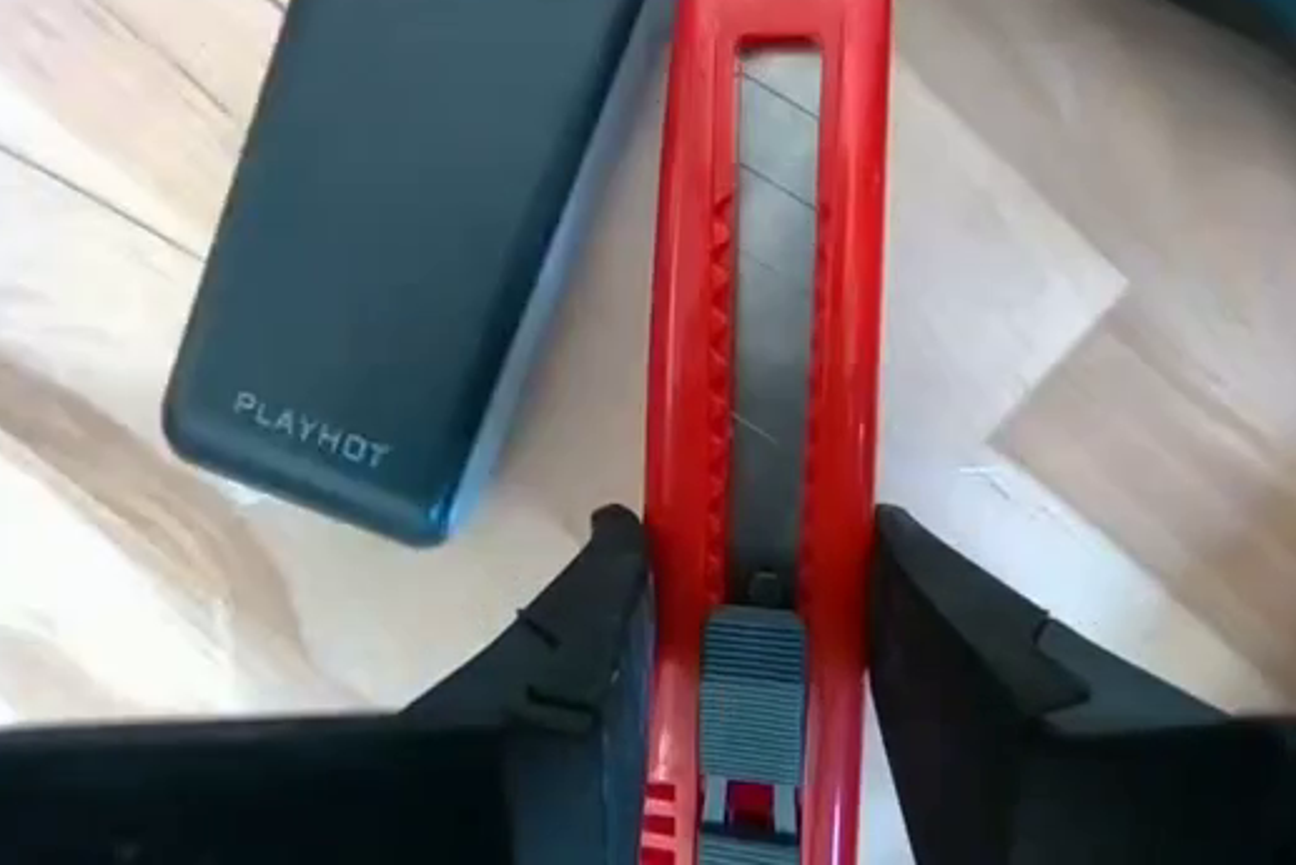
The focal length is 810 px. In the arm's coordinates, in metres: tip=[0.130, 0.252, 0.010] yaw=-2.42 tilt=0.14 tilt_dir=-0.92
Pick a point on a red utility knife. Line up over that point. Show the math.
Red utility knife: at (770, 339)
Where the gripper would land: (779, 552)
Gap right in the image ~ -0.001 m
Gap up in the image ~ 0.029 m
Image right, in the arm's axes = (cos(yaw), sin(yaw)) = (cos(-2.42), sin(-2.42)) = (-0.751, -0.661)
Image up, in the arm's axes = (-sin(yaw), cos(yaw)) = (0.661, -0.751)
Move = gap right * image right + gap up * image up = -0.001 * (-0.751, -0.661) + 0.029 * (0.661, -0.751) = (0.020, -0.021) m
Goal = tip + move = (0.130, 0.252) + (0.020, -0.021) = (0.150, 0.231) m
Length of the move = sqrt(0.020**2 + (-0.021)**2) = 0.029 m
Lined up before moving (within 0.02 m)? 0.029 >= 0.02, so no
